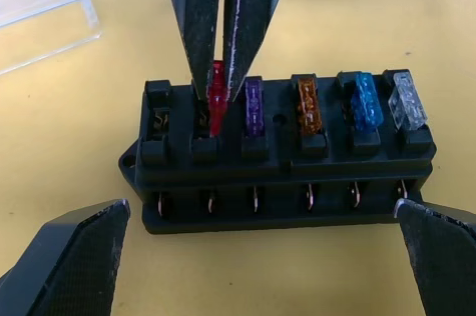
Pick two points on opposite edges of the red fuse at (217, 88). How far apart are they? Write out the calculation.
Actual size ≈ 2.2 cm
Edges: (217, 60), (217, 134)
Size in pixels = 134 - 60 = 74 px
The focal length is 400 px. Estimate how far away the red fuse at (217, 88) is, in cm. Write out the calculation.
Distance = focal length · actual size / size in pixels = 400 · 2.2 / 74 = 11.9 cm
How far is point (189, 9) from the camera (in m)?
0.09
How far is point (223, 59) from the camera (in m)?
0.11
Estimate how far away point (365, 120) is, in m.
0.12
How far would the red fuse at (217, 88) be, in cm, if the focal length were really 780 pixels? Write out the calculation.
Distance = focal length · actual size / size in pixels = 780 · 2.2 / 74 = 23.2 cm
